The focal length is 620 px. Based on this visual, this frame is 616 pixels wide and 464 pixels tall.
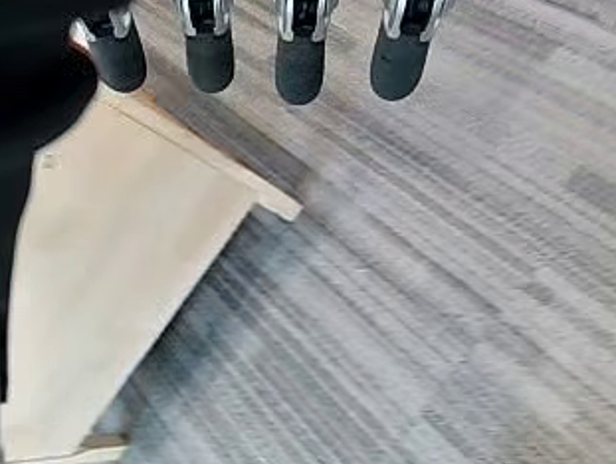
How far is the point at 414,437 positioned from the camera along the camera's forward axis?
64.8cm

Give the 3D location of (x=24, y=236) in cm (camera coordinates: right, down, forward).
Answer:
(-22.7, 0.4, 48.6)

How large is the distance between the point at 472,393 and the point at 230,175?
0.324 meters

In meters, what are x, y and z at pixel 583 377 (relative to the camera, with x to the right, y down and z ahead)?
(0.253, 0.135, 0.604)

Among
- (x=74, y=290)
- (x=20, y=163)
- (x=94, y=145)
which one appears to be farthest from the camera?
(x=74, y=290)

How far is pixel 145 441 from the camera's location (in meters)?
0.774

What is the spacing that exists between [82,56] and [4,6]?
0.014 meters

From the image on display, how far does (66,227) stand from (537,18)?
536 millimetres

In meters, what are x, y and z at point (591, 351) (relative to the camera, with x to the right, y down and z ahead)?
(0.261, 0.111, 0.606)

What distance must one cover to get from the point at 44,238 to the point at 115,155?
9.1cm

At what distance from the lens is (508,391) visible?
62.5cm

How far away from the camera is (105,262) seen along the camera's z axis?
1.865 ft

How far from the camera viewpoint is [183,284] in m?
0.678

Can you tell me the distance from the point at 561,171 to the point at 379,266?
0.206 meters

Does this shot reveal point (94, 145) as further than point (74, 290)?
No

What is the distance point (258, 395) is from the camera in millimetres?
725

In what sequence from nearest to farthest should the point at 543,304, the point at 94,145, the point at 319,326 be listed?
the point at 94,145 < the point at 543,304 < the point at 319,326

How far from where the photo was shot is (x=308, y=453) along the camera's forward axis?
26.99 inches

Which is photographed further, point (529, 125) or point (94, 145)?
point (529, 125)

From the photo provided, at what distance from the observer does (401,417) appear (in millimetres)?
656

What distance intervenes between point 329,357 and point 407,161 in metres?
0.237

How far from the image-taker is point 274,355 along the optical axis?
728mm

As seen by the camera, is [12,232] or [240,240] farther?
[240,240]
